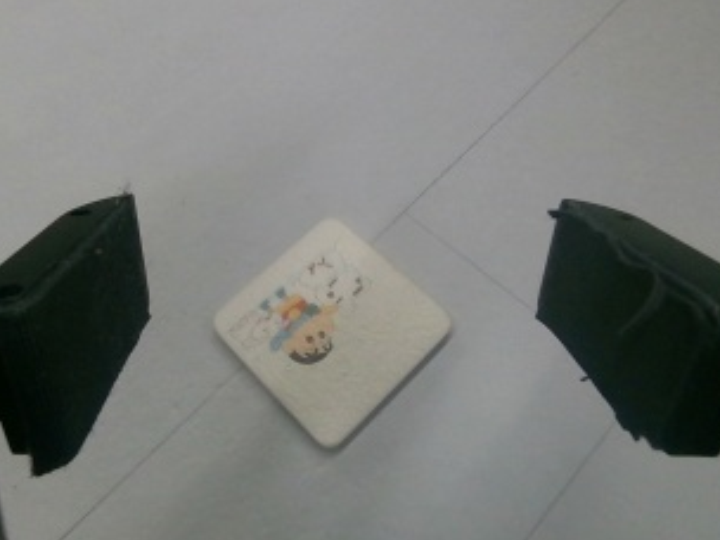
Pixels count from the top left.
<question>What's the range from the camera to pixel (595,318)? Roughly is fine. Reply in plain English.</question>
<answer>The camera is 92 mm from pixel (595,318).</answer>
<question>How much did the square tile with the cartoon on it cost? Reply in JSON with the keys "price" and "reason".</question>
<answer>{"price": null, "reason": "The photo doesn't show what it cost."}</answer>
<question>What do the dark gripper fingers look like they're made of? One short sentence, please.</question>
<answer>They look like they're made of dark plastic or rubber, with some rough edges.</answer>
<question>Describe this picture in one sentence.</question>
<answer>A pale, rounded square piece with a small cartoon figure printed on it lies on a white surface marked with thin lines, between two dark gripper fingers.</answer>
